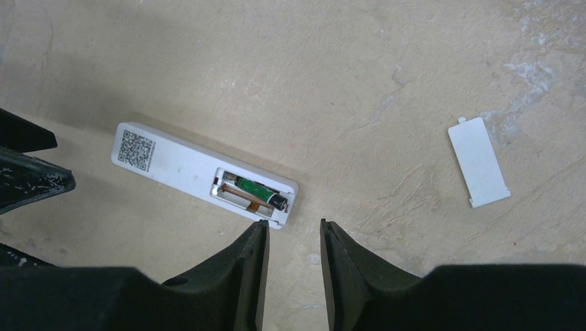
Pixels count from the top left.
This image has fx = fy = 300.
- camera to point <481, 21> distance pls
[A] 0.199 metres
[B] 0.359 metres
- [A] 0.199 metres
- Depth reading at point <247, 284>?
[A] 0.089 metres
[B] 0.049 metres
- [A] 0.089 metres
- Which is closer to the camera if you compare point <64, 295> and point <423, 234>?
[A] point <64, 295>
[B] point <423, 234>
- [A] point <64, 295>
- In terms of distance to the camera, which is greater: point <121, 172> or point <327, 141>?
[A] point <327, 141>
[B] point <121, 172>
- [B] point <121, 172>
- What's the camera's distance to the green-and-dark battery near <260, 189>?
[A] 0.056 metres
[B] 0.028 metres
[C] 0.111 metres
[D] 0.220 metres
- [D] 0.220 metres
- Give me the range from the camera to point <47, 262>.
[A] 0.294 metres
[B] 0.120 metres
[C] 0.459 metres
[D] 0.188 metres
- [A] 0.294 metres
